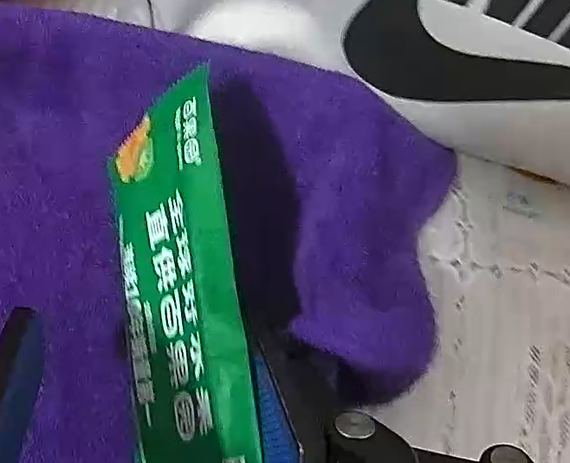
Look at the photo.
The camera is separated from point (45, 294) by 14.5 centimetres.
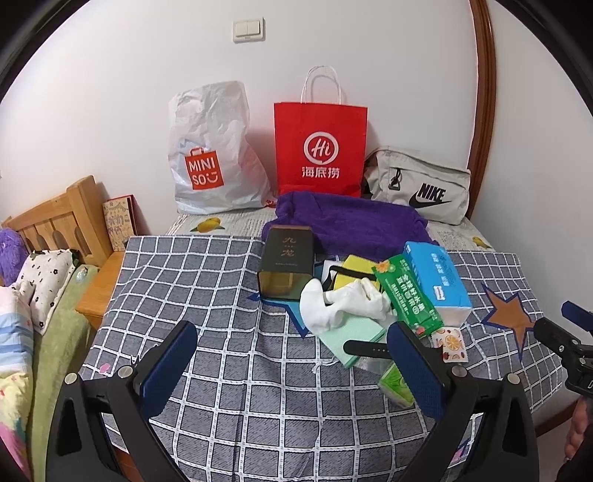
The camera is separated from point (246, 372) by 24.6 centimetres.
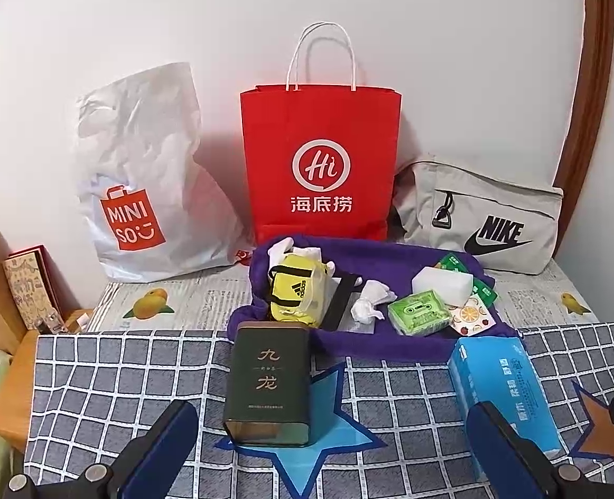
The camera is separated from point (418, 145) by 59.5 centimetres.
